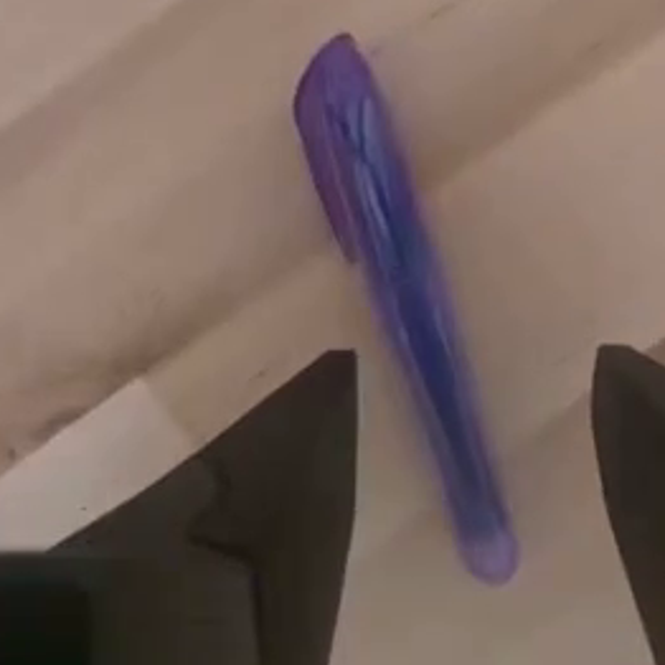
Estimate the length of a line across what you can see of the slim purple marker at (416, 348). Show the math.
Real size ≈ 9.4 cm
Opposite edges: (320, 48), (492, 582)
Apparent size = sqrt((492 - 320)^2 + (582 - 48)^2) = 561 px
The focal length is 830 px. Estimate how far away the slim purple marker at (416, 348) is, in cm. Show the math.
Depth = focal length * real size / apparent size = 830 * 9.4 / 561 = 13.9 cm
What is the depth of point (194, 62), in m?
0.138
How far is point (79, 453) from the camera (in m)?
0.140
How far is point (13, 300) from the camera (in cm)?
13.9
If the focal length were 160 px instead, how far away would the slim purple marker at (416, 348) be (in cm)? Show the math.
Depth = focal length * real size / apparent size = 160 * 9.4 / 561 = 2.7 cm
